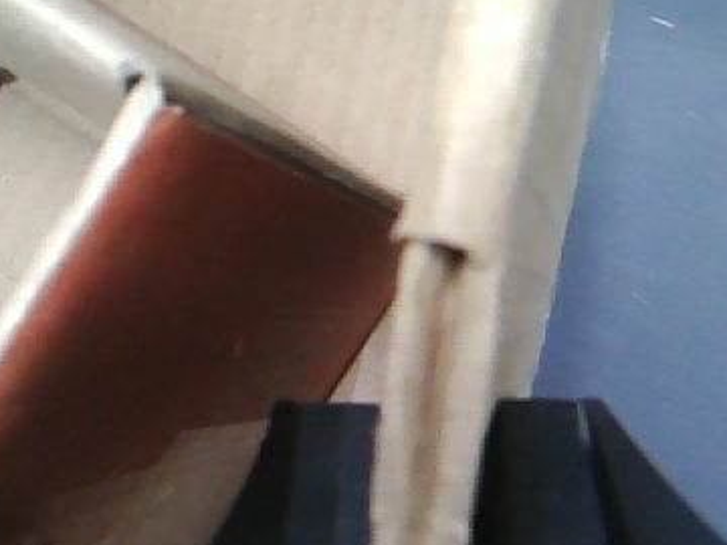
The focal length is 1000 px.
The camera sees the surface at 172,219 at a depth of 12.8 centimeters.
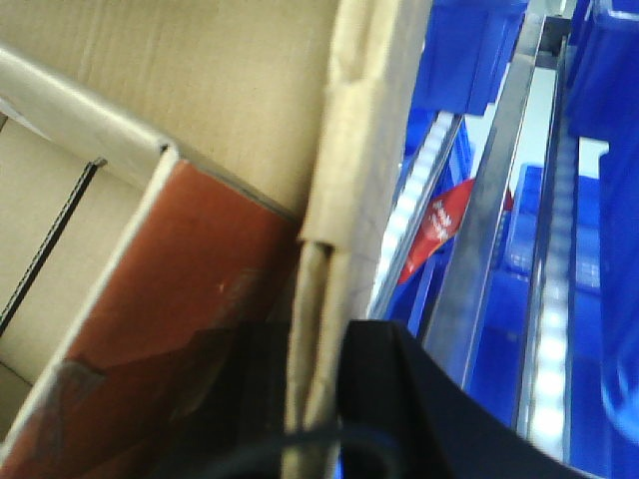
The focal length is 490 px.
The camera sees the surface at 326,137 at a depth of 8.7 centimeters.
